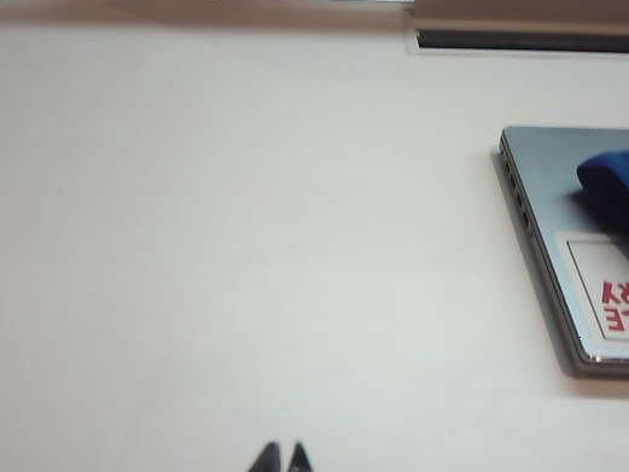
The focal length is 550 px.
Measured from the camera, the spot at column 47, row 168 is 44 cm away.
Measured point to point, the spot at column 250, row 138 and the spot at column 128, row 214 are 13 cm apart.
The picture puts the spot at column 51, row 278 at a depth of 35 cm.
